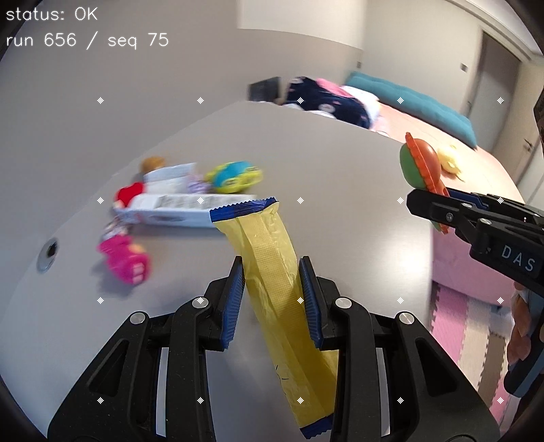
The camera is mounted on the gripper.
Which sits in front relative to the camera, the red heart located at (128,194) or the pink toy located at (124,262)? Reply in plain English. Between the red heart located at (128,194) and the pink toy located at (124,262), the one that comes first in depth is the pink toy.
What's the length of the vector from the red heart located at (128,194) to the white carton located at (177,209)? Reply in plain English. Taking depth into account, the red heart located at (128,194) and the white carton located at (177,209) are 0.097 meters apart.
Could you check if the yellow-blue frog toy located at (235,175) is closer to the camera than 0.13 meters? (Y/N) N
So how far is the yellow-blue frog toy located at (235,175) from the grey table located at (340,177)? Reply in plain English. Straight-line distance, the yellow-blue frog toy located at (235,175) to the grey table located at (340,177): 0.153 meters.
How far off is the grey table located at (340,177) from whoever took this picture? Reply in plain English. The grey table located at (340,177) has a depth from the camera of 0.294 meters.
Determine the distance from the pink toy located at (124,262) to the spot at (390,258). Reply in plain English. From the pink toy located at (124,262) to the spot at (390,258) it is 0.270 meters.
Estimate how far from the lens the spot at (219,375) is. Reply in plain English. The spot at (219,375) sits 0.129 meters from the camera.
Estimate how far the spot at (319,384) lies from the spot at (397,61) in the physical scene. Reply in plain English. The distance of the spot at (397,61) from the spot at (319,384) is about 3.089 meters.
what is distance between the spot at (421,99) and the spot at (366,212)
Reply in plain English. The distance from the spot at (421,99) to the spot at (366,212) is 1.991 meters.
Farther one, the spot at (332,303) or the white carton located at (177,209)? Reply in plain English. As for the spot at (332,303) and the white carton located at (177,209), the farther away is the white carton located at (177,209).
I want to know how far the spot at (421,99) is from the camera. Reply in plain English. The distance from the camera to the spot at (421,99) is 1.352 meters.
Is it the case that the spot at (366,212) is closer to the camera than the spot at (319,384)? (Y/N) N
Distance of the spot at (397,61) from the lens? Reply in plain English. Relative to the camera, the spot at (397,61) sits at a depth of 1.762 meters.
